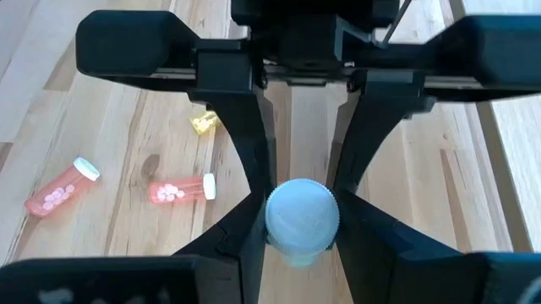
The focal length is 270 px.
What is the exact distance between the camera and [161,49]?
0.094m

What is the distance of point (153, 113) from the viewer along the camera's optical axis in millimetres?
320

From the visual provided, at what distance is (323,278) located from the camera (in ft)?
0.873

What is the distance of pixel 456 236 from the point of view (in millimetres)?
287

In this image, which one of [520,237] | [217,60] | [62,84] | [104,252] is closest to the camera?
[217,60]

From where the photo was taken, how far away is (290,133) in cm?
32.0

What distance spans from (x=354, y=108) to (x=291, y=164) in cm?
18.4

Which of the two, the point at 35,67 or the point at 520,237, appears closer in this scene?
the point at 520,237

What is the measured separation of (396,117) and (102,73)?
121 millimetres

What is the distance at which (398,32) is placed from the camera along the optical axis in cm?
38.4

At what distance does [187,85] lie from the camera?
0.130m

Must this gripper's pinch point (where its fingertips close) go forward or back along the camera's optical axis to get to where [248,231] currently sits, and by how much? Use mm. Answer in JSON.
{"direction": "back", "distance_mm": 40}

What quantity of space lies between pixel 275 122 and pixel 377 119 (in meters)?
0.204

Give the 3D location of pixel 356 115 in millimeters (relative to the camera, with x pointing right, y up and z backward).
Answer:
(37, 17, -126)

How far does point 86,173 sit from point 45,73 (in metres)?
0.156

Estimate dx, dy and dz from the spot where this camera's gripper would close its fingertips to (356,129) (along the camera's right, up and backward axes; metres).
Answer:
(0.027, 0.029, -0.021)

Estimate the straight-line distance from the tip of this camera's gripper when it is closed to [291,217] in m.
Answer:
0.019

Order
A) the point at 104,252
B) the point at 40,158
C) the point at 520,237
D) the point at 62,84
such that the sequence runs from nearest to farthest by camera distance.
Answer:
the point at 520,237 < the point at 104,252 < the point at 40,158 < the point at 62,84

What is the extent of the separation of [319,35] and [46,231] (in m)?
0.320

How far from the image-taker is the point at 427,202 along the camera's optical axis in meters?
0.299

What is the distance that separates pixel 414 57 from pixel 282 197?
0.085 metres

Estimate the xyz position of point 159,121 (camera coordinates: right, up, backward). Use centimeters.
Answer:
(-13.6, 3.6, -31.7)

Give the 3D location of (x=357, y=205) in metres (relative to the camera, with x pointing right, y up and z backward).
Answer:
(0.026, -0.017, -0.087)

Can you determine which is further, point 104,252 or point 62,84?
point 62,84

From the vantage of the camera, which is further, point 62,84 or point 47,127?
point 62,84

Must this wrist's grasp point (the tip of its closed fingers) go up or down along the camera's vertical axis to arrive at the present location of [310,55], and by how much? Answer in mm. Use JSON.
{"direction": "up", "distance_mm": 55}

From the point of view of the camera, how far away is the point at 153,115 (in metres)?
0.319
